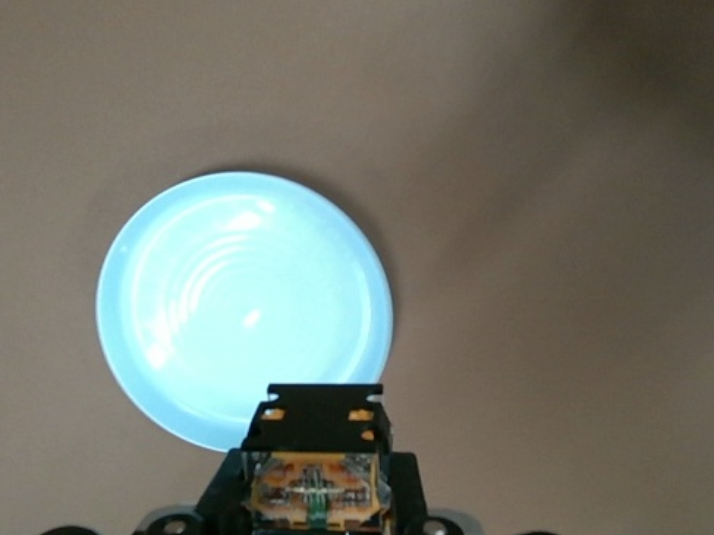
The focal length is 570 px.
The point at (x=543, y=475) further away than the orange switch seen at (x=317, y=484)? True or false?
true

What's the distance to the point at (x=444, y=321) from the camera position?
About 0.377 metres.

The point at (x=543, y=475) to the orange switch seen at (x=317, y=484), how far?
It comes to 0.322 metres.

